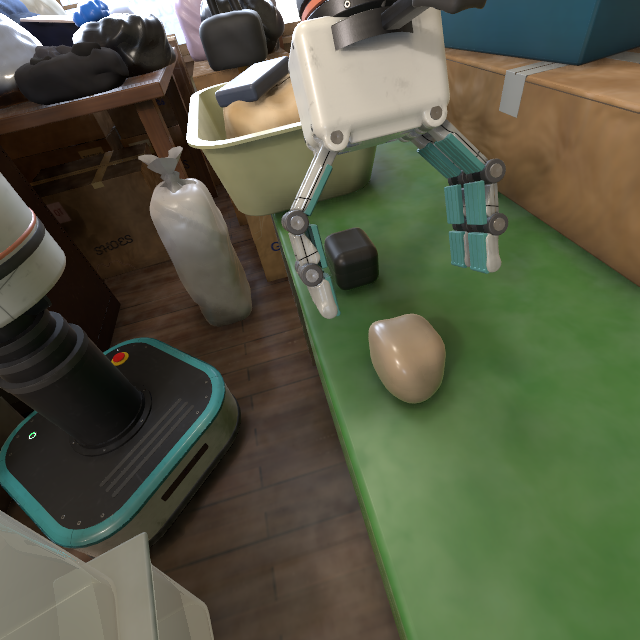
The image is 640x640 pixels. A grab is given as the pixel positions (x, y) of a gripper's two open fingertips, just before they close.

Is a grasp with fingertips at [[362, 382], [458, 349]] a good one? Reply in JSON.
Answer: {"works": true}

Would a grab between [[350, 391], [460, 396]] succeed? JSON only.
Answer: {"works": false, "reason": "slips"}

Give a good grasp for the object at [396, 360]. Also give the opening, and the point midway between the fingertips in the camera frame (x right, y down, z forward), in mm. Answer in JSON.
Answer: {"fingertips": [[355, 356], [457, 363]], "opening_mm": 81, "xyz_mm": [69, 33, 286]}

